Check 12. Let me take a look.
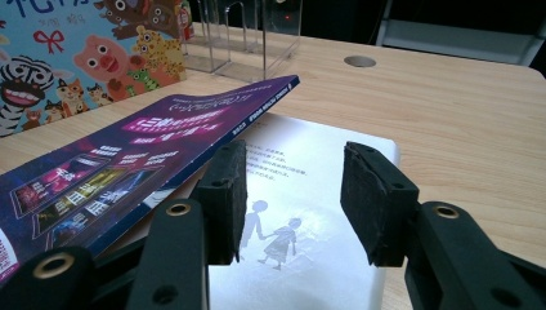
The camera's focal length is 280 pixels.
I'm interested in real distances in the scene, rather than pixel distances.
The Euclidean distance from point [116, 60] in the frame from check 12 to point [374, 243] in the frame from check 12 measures 346 mm.
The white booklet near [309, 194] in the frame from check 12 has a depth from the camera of 171 mm.
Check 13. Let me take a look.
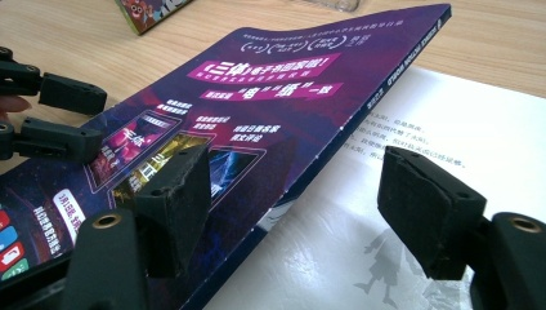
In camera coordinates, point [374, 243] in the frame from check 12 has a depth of 80 mm.
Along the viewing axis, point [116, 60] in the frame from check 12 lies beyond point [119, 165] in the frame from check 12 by 103 mm.
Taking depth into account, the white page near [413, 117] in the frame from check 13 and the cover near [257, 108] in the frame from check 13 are 83 mm apart.
